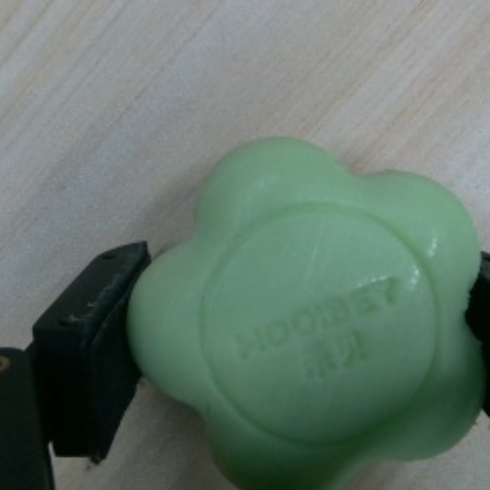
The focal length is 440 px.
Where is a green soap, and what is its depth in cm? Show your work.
Pixel: (299, 331)
Endpoints: (128, 319), (463, 307)
Size in pixels = √((463 - 128)² + (319 - 307)²) = 335 px
Real size ≈ 5.4 cm
Depth = focal length × real size / size in pixels = 440 × 5.4 / 335 = 7.1 cm
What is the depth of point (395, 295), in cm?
6.6
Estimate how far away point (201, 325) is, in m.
0.067
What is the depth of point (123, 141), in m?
0.106
